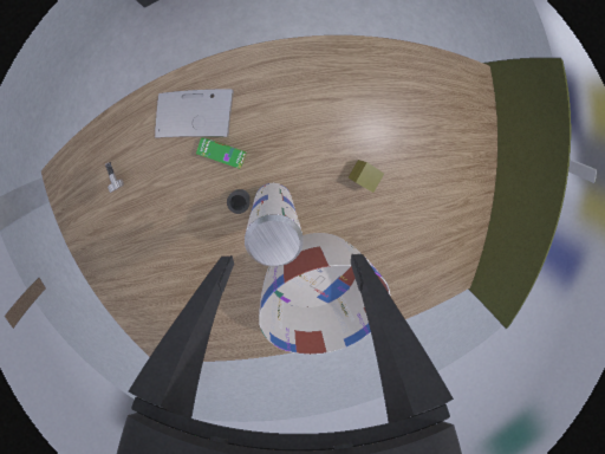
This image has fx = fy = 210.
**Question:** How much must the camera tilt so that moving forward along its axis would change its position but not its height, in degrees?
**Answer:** 64°

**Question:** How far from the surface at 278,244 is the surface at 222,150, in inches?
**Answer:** 6.1 in

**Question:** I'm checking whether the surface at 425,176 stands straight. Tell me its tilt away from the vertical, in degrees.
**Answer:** 90°

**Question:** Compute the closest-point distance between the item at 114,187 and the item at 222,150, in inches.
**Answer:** 5.8 in

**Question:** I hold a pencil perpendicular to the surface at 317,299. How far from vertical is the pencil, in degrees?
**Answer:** 1°

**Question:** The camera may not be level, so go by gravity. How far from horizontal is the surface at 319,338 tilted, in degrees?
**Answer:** 86°

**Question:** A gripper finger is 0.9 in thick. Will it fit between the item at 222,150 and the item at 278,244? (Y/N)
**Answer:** Y

